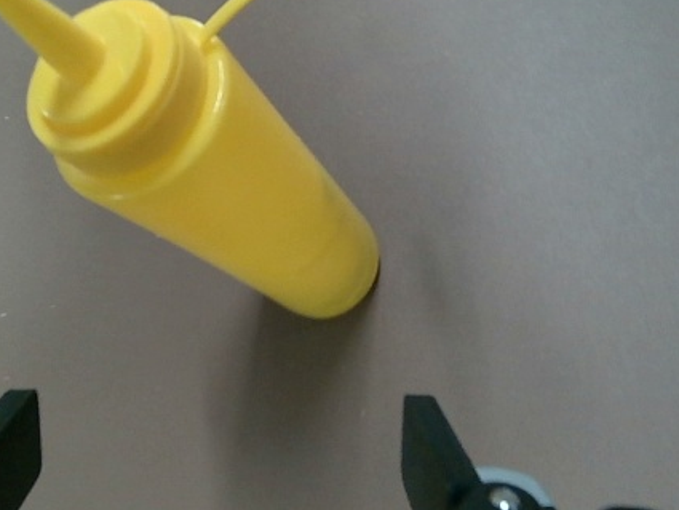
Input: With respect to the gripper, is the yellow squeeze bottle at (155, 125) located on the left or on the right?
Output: Easy: left.
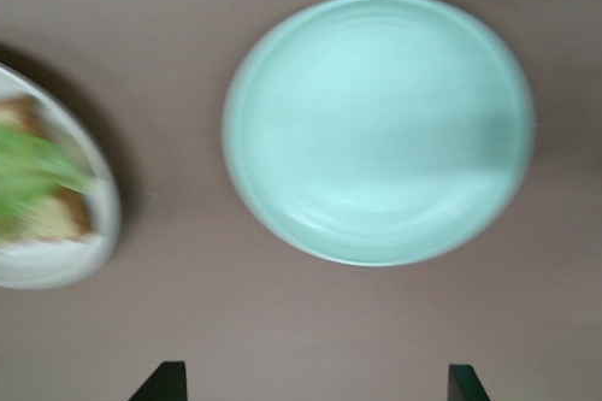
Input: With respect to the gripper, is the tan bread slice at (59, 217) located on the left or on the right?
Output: Easy: left.
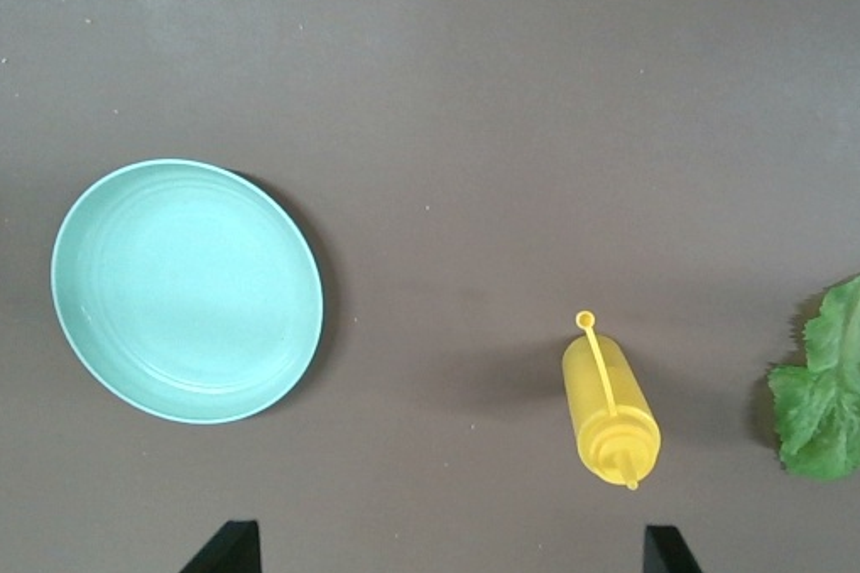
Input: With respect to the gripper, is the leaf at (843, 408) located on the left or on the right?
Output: Easy: right.
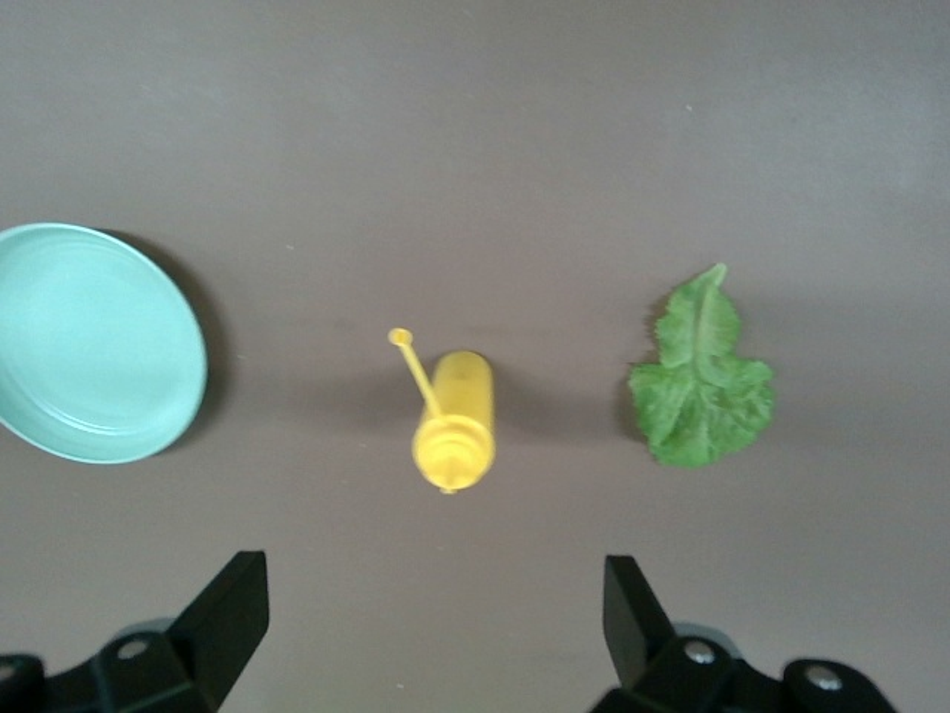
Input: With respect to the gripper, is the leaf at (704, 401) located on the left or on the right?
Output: Easy: right.
